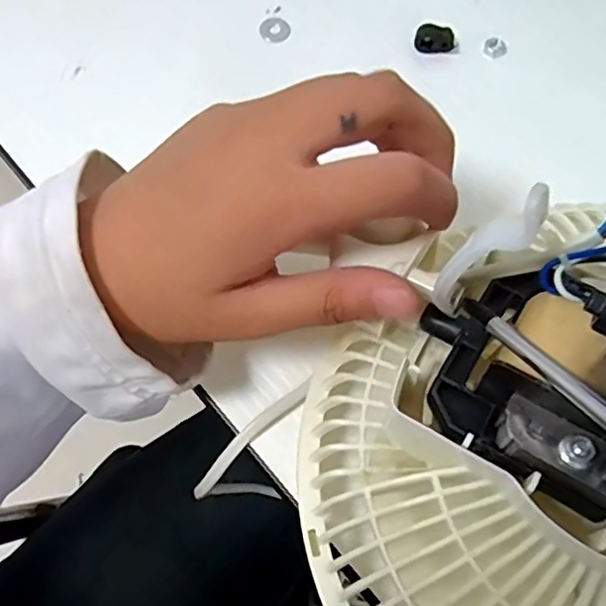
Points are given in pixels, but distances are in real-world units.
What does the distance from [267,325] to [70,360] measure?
6.9cm

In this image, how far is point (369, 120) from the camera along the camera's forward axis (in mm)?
178

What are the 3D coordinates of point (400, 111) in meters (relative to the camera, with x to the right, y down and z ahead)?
(0.029, -0.058, 0.179)

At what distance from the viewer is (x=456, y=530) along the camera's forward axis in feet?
0.550

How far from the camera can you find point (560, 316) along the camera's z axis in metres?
0.167

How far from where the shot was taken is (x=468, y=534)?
167 millimetres

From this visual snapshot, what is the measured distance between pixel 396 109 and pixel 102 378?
13.1 centimetres

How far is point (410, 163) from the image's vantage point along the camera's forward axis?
0.162m

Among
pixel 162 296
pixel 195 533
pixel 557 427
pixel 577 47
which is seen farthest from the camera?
pixel 195 533

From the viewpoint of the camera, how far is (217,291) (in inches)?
7.16

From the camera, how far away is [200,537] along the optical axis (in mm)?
411

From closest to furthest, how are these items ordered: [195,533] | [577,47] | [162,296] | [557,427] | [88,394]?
[557,427] → [162,296] → [88,394] → [577,47] → [195,533]

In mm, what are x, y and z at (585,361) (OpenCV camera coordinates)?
(76, 16, 160)

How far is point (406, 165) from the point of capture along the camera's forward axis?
16.2 cm

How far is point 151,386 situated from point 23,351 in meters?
0.043

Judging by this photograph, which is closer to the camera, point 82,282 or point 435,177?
point 435,177

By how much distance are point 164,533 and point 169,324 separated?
0.272 meters

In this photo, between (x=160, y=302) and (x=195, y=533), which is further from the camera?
(x=195, y=533)

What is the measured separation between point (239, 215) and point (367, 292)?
4.3cm

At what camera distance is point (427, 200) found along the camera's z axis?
16.9cm

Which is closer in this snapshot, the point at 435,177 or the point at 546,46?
the point at 435,177

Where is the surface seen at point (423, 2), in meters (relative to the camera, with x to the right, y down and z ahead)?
(0.065, -0.163, 0.323)

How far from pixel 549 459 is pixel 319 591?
0.088m
